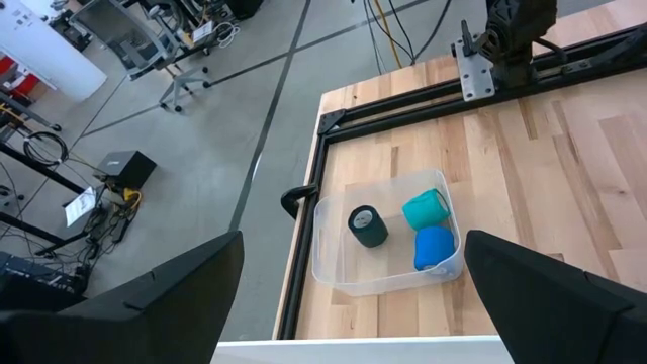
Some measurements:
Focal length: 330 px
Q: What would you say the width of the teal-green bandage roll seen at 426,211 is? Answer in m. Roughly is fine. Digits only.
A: 0.06
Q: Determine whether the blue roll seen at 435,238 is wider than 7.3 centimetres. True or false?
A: False.
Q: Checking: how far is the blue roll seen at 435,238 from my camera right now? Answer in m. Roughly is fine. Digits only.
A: 0.43
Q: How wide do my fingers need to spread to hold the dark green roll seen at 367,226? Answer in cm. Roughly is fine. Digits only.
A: 5
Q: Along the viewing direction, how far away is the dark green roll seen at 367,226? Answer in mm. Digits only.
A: 468
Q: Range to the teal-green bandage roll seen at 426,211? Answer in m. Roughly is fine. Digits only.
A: 0.45
